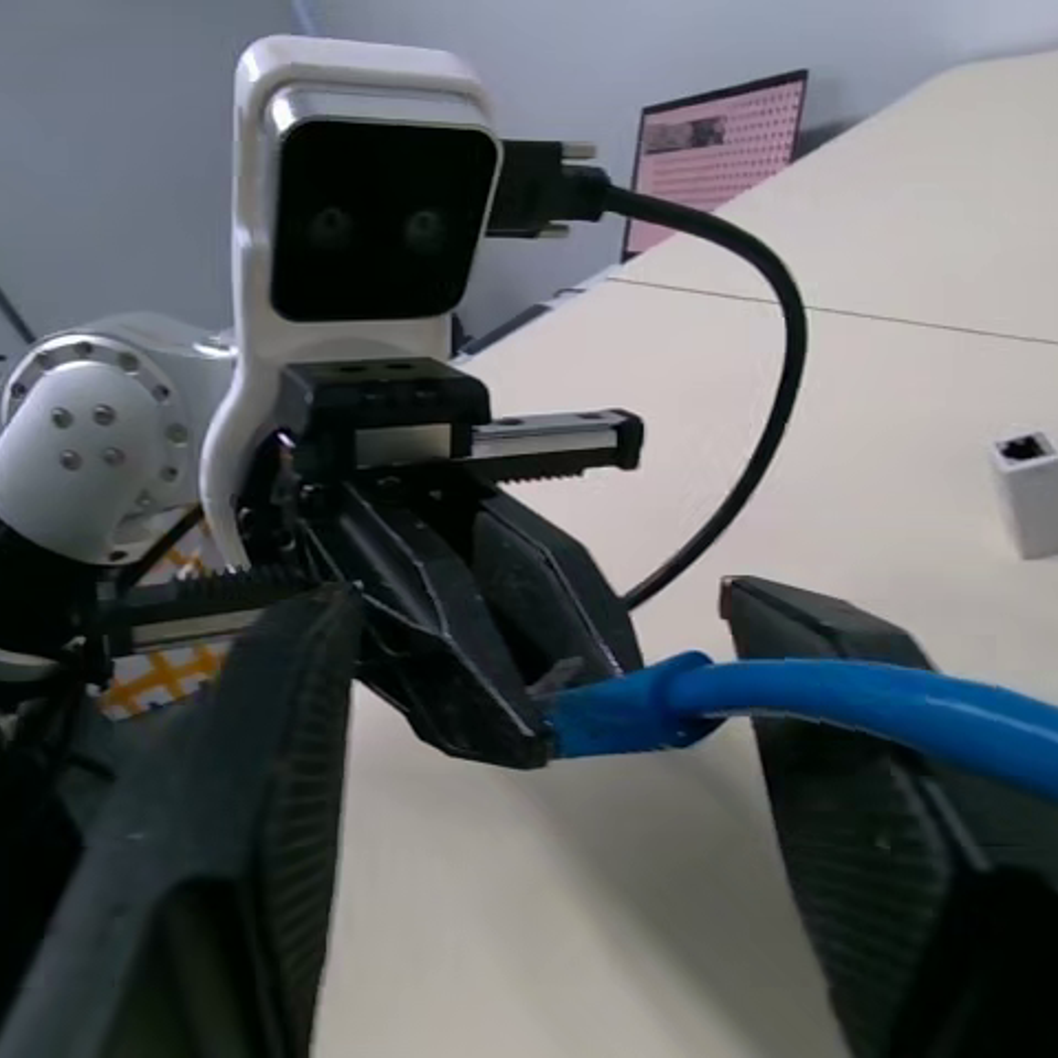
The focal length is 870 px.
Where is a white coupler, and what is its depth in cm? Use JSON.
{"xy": [1034, 492], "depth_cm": 24.5}
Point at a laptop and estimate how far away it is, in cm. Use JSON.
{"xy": [717, 137], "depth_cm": 89.7}
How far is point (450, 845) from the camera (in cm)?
27.1
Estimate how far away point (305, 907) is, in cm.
6.9
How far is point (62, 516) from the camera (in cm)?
24.2
